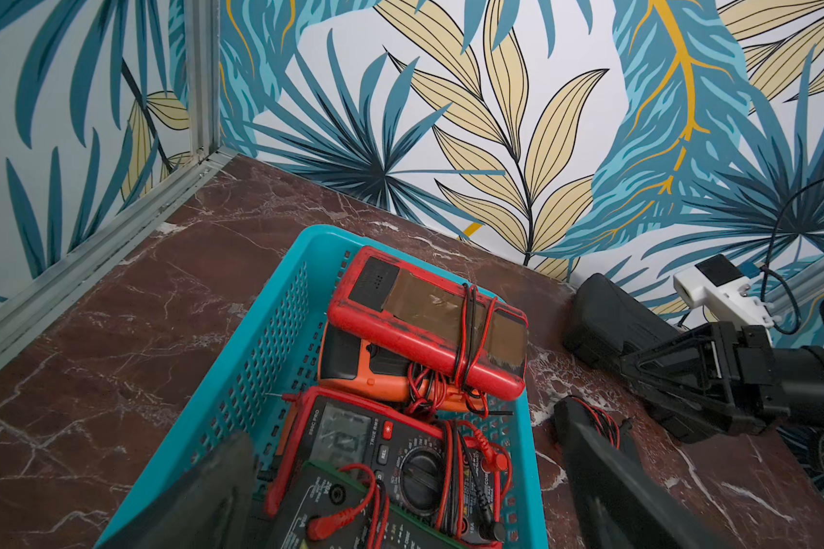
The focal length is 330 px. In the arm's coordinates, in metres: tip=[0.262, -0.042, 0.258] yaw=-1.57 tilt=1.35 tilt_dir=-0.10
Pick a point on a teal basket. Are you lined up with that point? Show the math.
Teal basket: at (267, 360)
Where the gripper would land if lowered vertically: (319, 531)
Gap right in the image ≈ -0.055 m
Gap up in the image ≈ 0.128 m
Image right, in the arm's axes = (cos(yaw), sin(yaw)) = (cos(-1.57), sin(-1.57)) = (0.001, -1.000)
Image up, in the arm's axes = (-sin(yaw), cos(yaw)) = (1.000, 0.001)
Move = gap right × image right + gap up × image up = -0.055 × (0.001, -1.000) + 0.128 × (1.000, 0.001) = (0.128, 0.055) m
New position = tip + move = (0.262, -0.042) + (0.128, 0.055) = (0.390, 0.013) m
Length of the move = √(0.128² + 0.055²) = 0.139 m
Lined up (within 0.02 m)? 0.139 ≥ 0.02, so no
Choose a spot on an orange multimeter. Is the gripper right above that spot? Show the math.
Orange multimeter: at (364, 370)
Where the gripper would land if lowered vertically: (319, 531)
Gap right in the image ≈ 0.029 m
Gap up in the image ≈ 0.123 m
Image right, in the arm's axes = (cos(yaw), sin(yaw)) = (cos(-1.57), sin(-1.57)) = (0.001, -1.000)
Image up, in the arm's axes = (-sin(yaw), cos(yaw)) = (1.000, 0.001)
Move = gap right × image right + gap up × image up = 0.029 × (0.001, -1.000) + 0.123 × (1.000, 0.001) = (0.123, -0.029) m
New position = tip + move = (0.262, -0.042) + (0.123, -0.029) = (0.385, -0.071) m
Length of the move = √(0.123² + (-0.029)²) = 0.126 m
Lined up (within 0.02 m)? 0.126 ≥ 0.02, so no
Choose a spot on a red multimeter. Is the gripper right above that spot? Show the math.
Red multimeter: at (397, 304)
Where the gripper would land if lowered vertically: (319, 531)
Gap right in the image ≈ 0.039 m
Gap up in the image ≈ 0.161 m
Image right, in the arm's axes = (cos(yaw), sin(yaw)) = (cos(-1.57), sin(-1.57)) = (0.001, -1.000)
Image up, in the arm's axes = (-sin(yaw), cos(yaw)) = (1.000, 0.001)
Move = gap right × image right + gap up × image up = 0.039 × (0.001, -1.000) + 0.161 × (1.000, 0.001) = (0.161, -0.039) m
New position = tip + move = (0.262, -0.042) + (0.161, -0.039) = (0.423, -0.081) m
Length of the move = √(0.161² + (-0.039)²) = 0.166 m
Lined up (within 0.02 m)? 0.166 ≥ 0.02, so no
